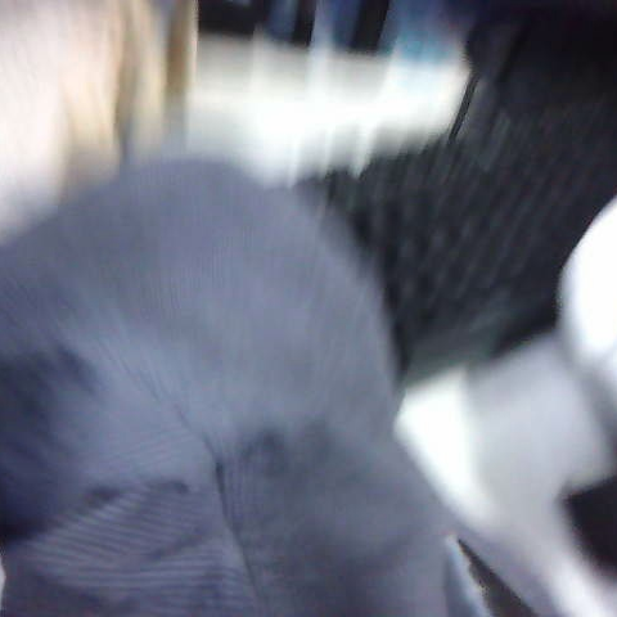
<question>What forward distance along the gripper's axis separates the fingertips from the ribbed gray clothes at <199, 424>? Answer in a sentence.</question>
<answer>The ribbed gray clothes at <199, 424> lies ahead of the gripper tips, along the gripper axis, by 42 millimeters.</answer>
